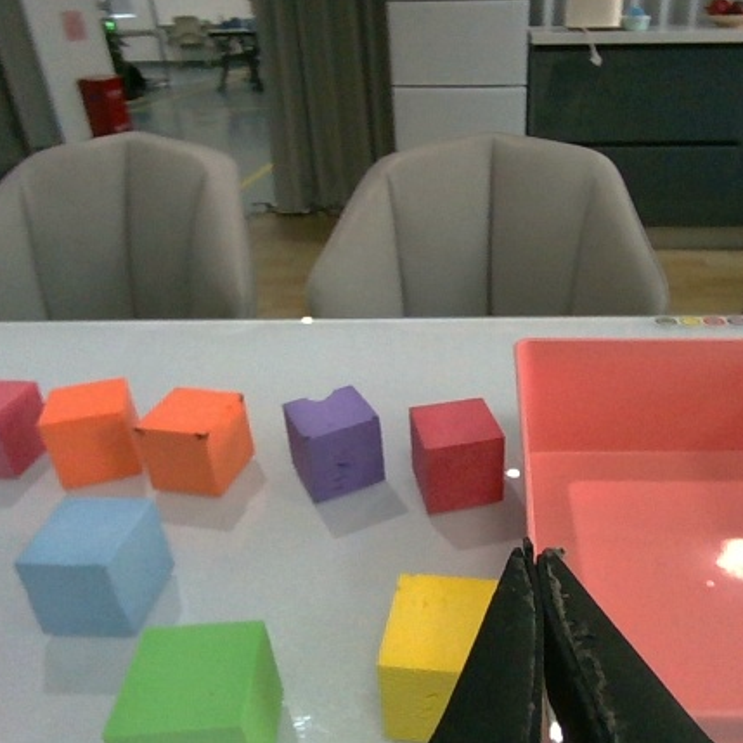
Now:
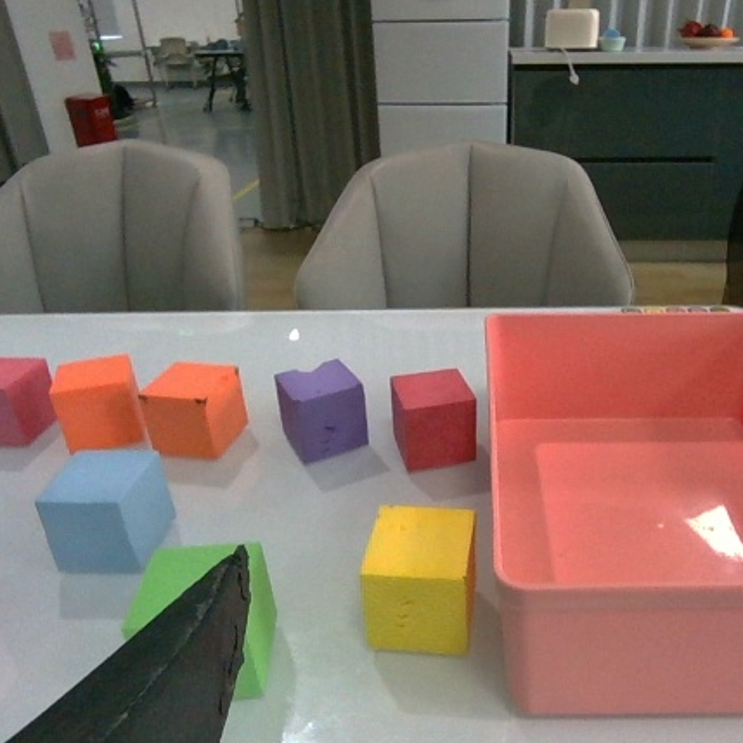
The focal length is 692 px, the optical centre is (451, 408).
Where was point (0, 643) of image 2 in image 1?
out of view
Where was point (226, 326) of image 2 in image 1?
[232, 337]
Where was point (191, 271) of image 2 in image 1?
[197, 273]
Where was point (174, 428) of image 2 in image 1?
[172, 464]
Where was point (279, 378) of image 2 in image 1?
[288, 408]
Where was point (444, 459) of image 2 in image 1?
[468, 500]
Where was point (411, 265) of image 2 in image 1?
[429, 267]
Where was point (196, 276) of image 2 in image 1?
[203, 278]
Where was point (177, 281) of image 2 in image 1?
[183, 283]
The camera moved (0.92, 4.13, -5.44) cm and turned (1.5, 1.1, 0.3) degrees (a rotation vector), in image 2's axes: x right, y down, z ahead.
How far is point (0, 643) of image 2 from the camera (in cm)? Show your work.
Same point in image 1: out of view, so can't triangulate
Depth by eye ~ 42.3 cm
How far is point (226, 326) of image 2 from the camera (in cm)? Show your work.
Same point in image 1: (232, 337)
Lens distortion: small
Without the rotation = (232, 337) rotated by (-1.5, -1.1, -0.3) degrees = (217, 356)
Shift in y = 356 - 326 = 30 px
Pixels from centre = 356 - 408 = -52 px
Depth = (focal length * move down - pixels from centre * move ahead) / shift = (692 * 4.13 - (-52) * (-5.44)) / 30 = (2857.96 - 282.88) / 30 = 2575.08 / 30 = 85.8 cm
